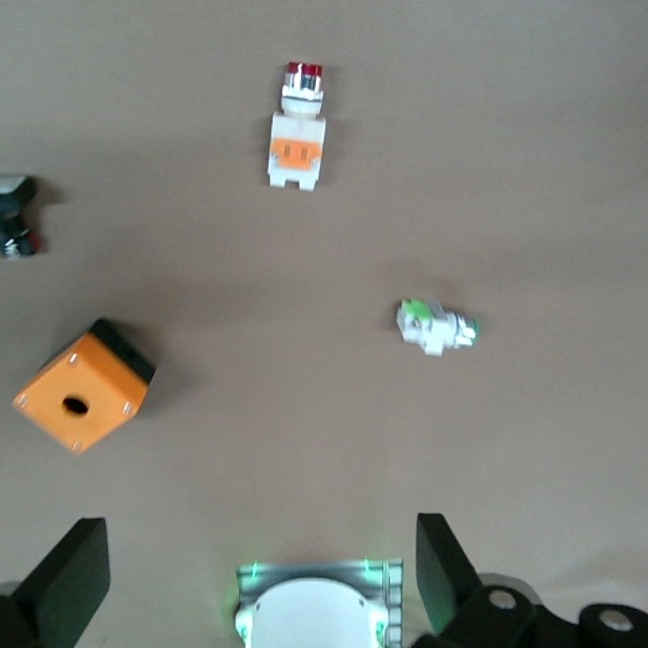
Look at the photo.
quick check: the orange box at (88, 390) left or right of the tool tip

left

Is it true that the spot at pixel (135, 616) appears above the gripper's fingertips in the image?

no

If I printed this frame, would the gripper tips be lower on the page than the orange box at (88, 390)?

yes

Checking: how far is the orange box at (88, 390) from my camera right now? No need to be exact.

16 inches

